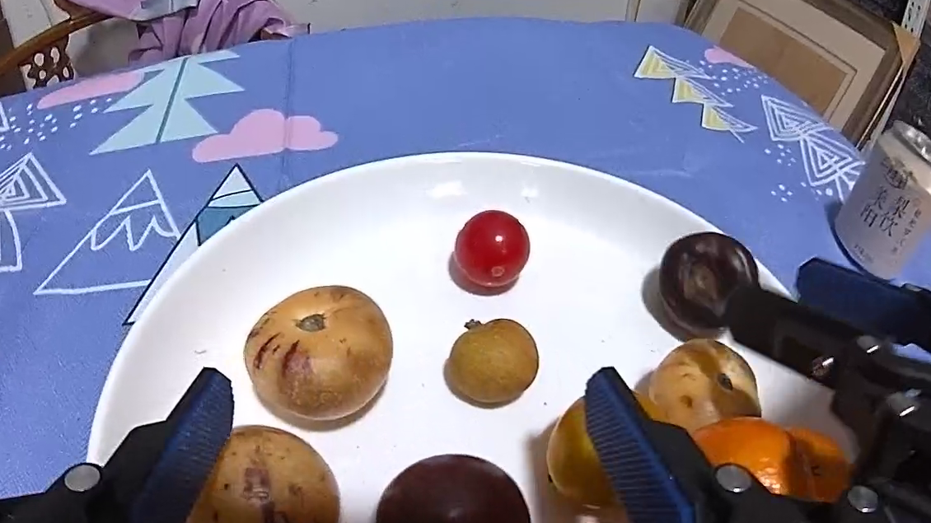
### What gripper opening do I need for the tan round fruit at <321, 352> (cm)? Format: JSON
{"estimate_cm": 4.5}

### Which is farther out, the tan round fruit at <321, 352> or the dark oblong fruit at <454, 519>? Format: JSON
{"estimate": "tan round fruit"}

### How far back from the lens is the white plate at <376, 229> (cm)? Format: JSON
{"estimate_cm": 20.9}

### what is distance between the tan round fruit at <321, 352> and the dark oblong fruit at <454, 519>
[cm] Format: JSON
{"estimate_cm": 6.0}

